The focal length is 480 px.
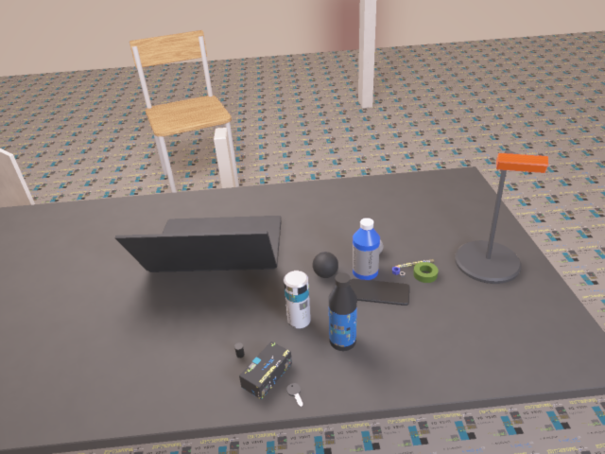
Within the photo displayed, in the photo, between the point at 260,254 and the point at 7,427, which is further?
the point at 260,254

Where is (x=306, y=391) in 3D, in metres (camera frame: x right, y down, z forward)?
(0.009, 0.328, 0.968)

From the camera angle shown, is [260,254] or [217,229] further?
[217,229]

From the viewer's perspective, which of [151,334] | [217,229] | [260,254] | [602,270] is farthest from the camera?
[602,270]

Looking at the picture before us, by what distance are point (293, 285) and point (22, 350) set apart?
2.087 ft

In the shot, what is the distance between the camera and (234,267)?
1.26m

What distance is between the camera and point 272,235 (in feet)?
4.50

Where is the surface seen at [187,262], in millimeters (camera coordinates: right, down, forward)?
(-292, 90, 1229)

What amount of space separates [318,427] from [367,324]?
0.75 meters

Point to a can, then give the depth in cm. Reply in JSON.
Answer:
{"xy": [297, 299], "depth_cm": 104.3}

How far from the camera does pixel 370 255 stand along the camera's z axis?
46.32 inches

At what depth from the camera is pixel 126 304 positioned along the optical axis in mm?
1195

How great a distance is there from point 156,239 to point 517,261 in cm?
88.7

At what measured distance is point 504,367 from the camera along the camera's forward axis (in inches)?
38.97

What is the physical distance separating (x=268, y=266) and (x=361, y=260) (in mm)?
244

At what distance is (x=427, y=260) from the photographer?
1260mm

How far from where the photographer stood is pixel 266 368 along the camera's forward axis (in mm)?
969

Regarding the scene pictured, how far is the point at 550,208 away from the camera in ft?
8.74

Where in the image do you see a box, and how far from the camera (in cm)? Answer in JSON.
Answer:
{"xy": [266, 370], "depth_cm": 96.6}

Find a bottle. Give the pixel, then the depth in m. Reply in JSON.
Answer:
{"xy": [366, 251], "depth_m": 1.168}
